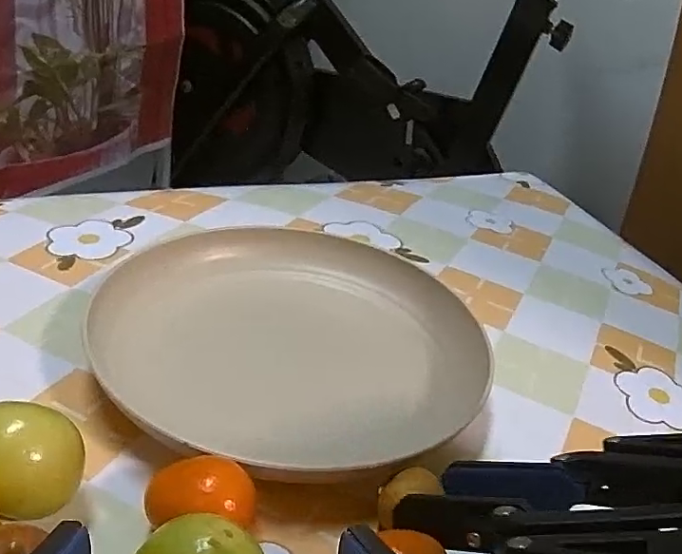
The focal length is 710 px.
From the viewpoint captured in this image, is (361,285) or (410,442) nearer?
(410,442)

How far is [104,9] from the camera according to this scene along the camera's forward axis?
1099 mm

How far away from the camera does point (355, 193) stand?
0.562 m

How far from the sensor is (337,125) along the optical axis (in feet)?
4.471

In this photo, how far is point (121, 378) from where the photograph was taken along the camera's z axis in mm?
303

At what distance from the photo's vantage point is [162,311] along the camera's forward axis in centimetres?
35.9

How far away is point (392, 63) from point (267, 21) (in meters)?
0.333

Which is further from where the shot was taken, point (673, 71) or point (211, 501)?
point (673, 71)

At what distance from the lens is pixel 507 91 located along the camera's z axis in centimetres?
116.5

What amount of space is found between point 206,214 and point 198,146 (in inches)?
40.22

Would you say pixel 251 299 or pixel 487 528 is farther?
pixel 251 299

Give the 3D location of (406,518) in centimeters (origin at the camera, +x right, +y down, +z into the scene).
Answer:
(2.5, 8.3, 24.0)

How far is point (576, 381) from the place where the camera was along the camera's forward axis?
38.1 centimetres

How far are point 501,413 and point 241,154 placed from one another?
3.883 feet

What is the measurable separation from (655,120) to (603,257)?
0.365m

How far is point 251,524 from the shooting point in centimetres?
24.1

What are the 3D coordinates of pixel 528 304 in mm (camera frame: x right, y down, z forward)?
(121, 15, 446)

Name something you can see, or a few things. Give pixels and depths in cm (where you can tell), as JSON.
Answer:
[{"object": "plate", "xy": [129, 336], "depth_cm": 33.3}, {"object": "exercise bike", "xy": [368, 115]}]
